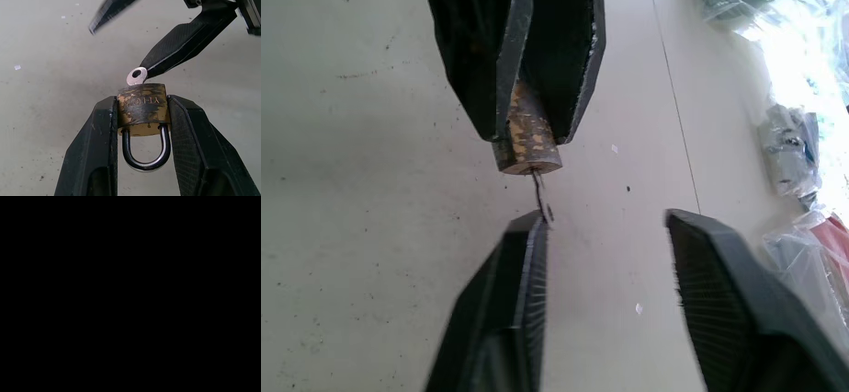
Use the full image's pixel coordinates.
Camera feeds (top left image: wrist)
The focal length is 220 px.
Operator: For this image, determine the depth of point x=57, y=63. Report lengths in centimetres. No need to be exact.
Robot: 19 centimetres
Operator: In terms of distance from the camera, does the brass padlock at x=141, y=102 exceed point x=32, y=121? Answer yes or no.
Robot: No
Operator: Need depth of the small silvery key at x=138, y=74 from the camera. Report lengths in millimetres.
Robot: 114 millimetres
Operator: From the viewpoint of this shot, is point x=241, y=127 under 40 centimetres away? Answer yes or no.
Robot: Yes
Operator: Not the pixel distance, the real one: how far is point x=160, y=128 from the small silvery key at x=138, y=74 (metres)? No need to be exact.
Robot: 0.03 metres
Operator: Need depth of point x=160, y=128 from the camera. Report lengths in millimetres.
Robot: 93 millimetres
